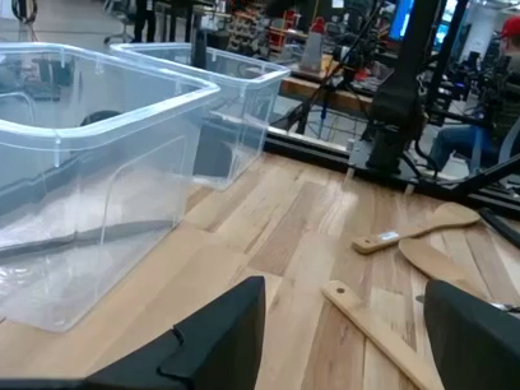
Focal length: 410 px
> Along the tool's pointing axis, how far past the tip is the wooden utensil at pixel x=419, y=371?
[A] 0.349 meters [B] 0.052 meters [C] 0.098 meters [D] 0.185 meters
D
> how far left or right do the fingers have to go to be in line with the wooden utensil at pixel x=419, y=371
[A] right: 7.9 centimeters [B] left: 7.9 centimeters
A
